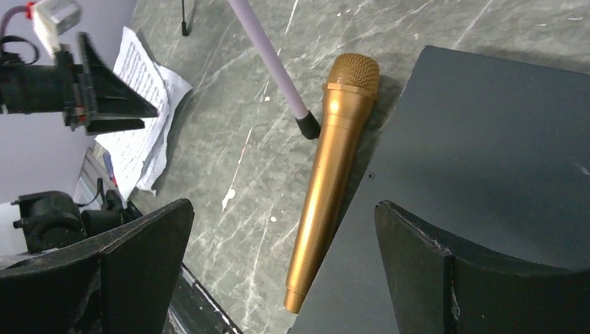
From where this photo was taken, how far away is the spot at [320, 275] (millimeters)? 251 mm
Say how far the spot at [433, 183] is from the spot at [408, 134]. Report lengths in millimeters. 38 mm
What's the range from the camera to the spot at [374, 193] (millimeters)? 231 mm
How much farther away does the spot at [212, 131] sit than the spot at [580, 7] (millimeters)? 240 mm
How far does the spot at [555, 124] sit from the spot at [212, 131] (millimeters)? 376 mm
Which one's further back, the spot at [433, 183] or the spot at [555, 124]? The spot at [433, 183]
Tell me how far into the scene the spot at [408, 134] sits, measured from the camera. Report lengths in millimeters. 221 mm
